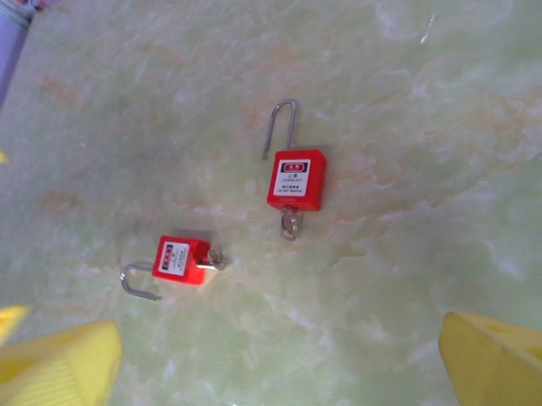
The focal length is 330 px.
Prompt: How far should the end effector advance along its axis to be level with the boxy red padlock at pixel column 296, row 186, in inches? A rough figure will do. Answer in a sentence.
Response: Along where the gripper points, the separation between its tips and the boxy red padlock at pixel column 296, row 186 is 7 in.

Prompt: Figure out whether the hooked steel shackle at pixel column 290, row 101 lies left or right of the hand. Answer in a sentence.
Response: To line up with the hooked steel shackle at pixel column 290, row 101, the gripper must shift right.

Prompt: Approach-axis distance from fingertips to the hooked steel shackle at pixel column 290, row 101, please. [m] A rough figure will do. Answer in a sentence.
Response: In the pointing direction, the distance still to close between the jaws and the hooked steel shackle at pixel column 290, row 101 is 0.24 m.

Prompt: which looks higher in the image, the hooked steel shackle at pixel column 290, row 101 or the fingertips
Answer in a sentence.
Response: In the image, the hooked steel shackle at pixel column 290, row 101 appears higher than the fingertips.

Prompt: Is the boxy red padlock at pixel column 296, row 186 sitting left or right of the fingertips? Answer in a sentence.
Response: Relative to the end effector, the boxy red padlock at pixel column 296, row 186 falls on the right.

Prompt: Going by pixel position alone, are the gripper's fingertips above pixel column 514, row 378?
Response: Yes.

